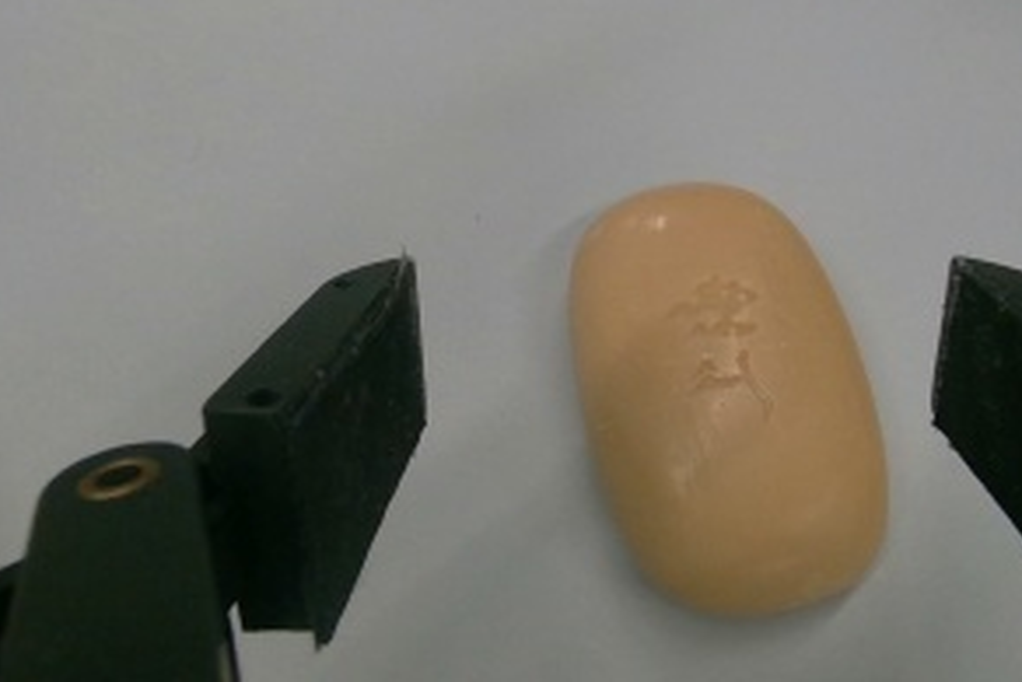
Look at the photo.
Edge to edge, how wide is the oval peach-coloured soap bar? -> about 5.6 cm
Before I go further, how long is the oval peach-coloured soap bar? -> about 8.6 cm
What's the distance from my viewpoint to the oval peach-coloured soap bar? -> about 14.1 cm
